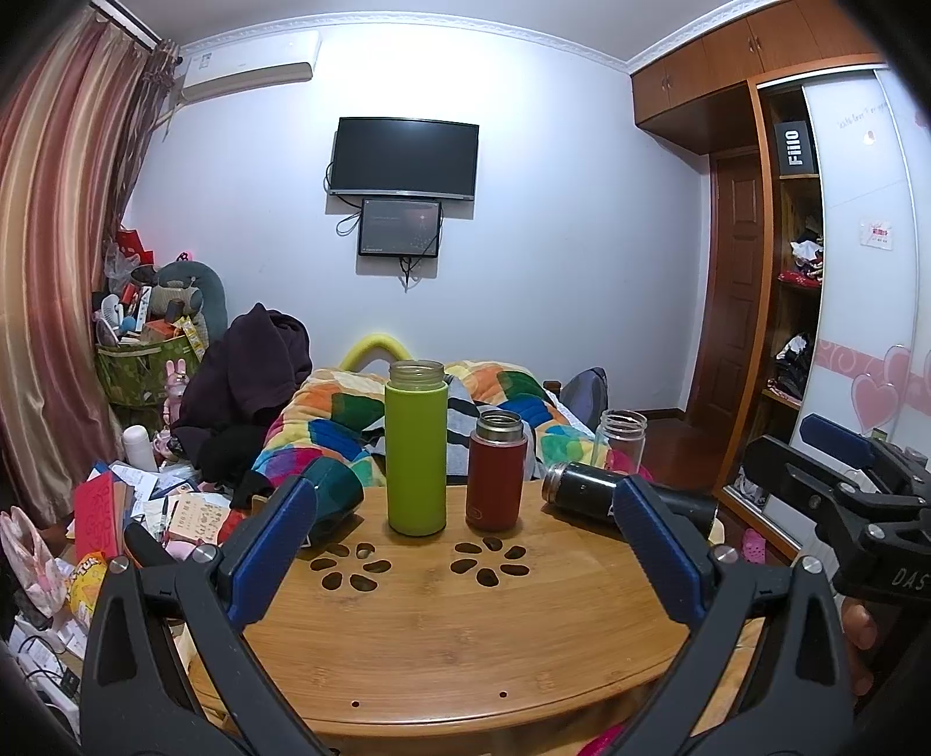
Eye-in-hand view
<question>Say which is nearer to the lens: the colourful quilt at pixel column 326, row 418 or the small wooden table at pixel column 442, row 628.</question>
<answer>the small wooden table</answer>
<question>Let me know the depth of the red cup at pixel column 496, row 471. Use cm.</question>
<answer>34.8cm</answer>
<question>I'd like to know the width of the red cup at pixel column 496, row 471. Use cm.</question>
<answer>5.8cm</answer>
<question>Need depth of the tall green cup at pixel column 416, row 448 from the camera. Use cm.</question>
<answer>33.1cm</answer>
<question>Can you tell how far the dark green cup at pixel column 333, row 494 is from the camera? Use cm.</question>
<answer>32.6cm</answer>
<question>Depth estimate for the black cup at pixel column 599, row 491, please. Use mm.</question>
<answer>361mm</answer>
